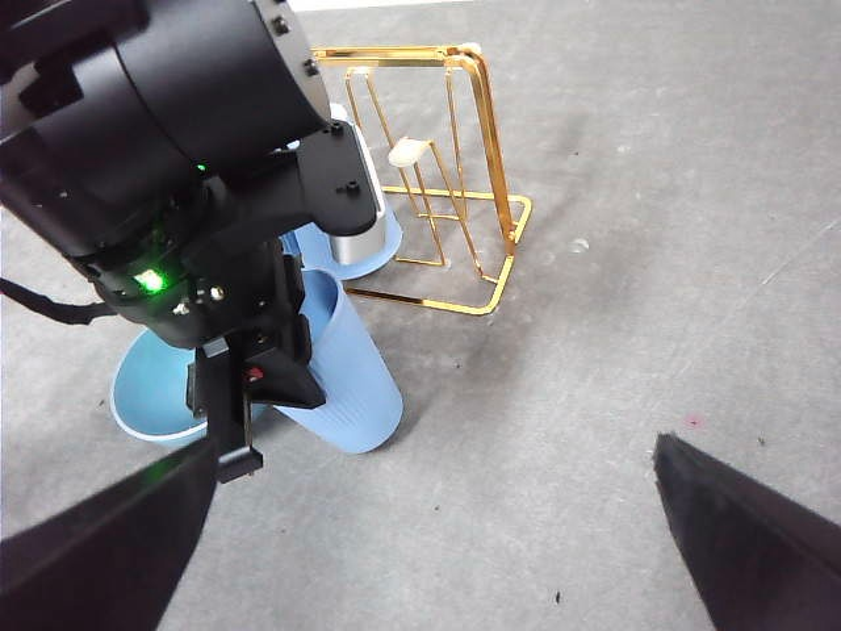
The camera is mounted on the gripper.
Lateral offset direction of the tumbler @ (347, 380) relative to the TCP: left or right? Left.
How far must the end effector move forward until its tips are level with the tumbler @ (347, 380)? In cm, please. Approximately 18.9 cm.
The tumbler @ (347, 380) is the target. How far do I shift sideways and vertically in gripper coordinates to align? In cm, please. Left 4.7 cm, then down 8.1 cm.
